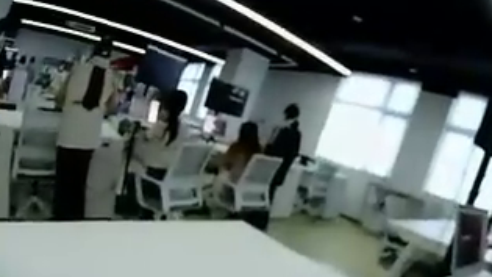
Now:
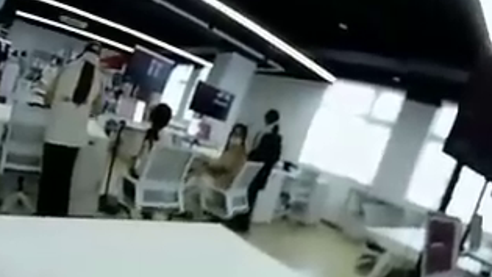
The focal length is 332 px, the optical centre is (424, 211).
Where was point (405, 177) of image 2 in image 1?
[423, 169]
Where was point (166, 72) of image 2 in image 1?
[178, 71]
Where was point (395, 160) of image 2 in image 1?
[413, 152]
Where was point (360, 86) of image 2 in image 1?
[375, 79]
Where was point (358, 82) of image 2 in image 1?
[373, 74]
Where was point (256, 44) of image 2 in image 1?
[269, 40]
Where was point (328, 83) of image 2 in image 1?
[343, 77]
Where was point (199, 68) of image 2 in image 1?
[211, 65]
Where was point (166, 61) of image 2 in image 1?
[178, 60]
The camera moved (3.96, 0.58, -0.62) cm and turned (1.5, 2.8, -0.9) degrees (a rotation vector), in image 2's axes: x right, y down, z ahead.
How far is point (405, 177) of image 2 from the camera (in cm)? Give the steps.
Same point in image 1: (423, 169)
Lens distortion: small
Without the rotation = (423, 169) rotated by (-1.5, -2.8, 0.9) degrees = (407, 178)
Disparity in x = 407 - 405 = 2 px, too small to triangulate
Depth by eye ≈ 474.3 cm
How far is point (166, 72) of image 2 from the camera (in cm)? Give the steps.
Same point in image 1: (178, 71)
Lens distortion: too large to triangulate
Depth by eye ≈ 234.3 cm
